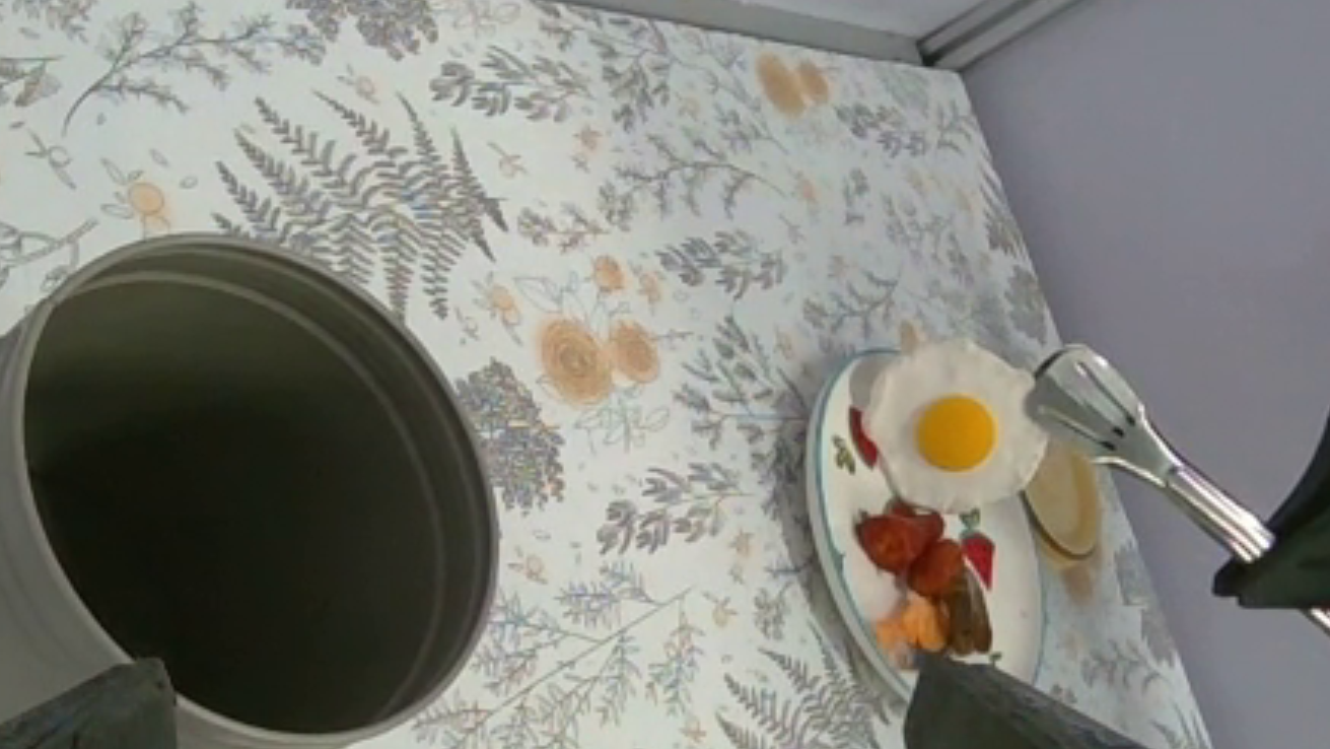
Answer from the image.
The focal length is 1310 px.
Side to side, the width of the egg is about 8 centimetres.
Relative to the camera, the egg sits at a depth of 66 centimetres.
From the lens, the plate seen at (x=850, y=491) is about 66 centimetres away.
